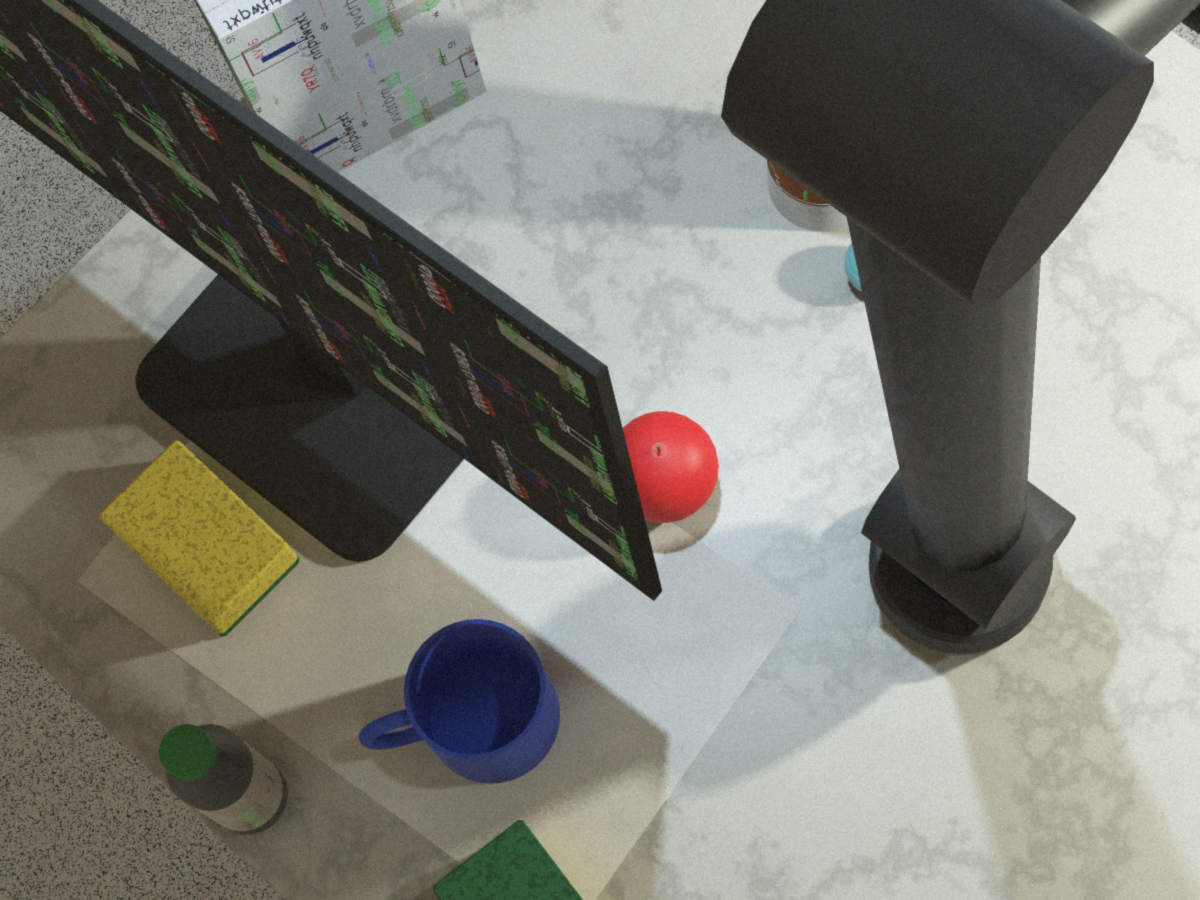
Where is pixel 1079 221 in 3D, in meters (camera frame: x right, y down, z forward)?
(0.321, -0.153, 1.452)

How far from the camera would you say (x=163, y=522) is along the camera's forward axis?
1.404 metres

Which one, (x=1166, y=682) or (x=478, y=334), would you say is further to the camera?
(x=1166, y=682)

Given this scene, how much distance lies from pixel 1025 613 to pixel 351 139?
55.4 centimetres

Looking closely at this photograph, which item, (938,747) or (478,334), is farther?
(938,747)

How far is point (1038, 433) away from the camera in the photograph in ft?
4.616

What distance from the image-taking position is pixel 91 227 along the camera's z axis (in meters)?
2.262

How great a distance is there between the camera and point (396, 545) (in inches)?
55.98

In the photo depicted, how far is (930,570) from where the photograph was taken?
1272 mm

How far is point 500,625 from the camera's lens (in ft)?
4.309

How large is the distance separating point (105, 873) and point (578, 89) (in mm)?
948

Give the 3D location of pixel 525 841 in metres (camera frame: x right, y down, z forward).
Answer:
(-0.045, 0.237, 1.313)

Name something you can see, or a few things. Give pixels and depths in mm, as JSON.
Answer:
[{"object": "mug", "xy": [475, 703], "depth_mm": 1379}, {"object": "bottle", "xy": [223, 777], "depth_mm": 1258}]

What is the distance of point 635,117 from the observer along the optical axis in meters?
1.507

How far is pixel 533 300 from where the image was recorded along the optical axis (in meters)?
1.469

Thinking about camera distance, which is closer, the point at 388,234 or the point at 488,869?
the point at 388,234

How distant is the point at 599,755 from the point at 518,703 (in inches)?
2.41

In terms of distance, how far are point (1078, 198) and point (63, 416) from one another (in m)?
0.962
